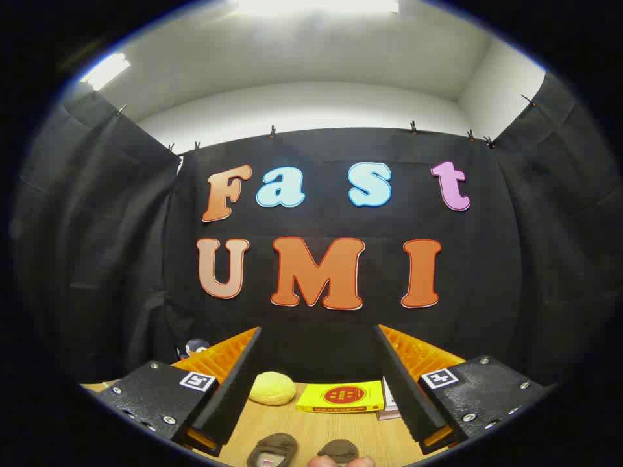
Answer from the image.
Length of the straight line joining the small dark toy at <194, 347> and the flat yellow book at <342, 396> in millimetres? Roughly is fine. Approximately 526 millimetres.
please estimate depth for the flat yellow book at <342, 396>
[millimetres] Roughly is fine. Depth: 461 millimetres.
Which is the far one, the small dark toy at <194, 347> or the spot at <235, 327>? the spot at <235, 327>
